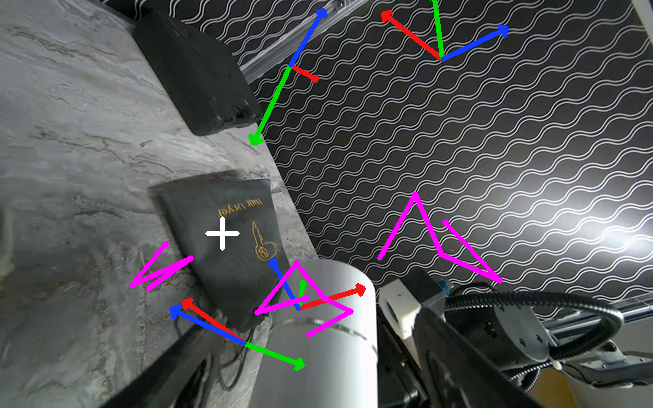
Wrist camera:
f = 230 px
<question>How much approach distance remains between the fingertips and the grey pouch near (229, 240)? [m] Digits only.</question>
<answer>0.205</answer>
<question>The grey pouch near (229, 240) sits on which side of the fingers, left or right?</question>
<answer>left</answer>
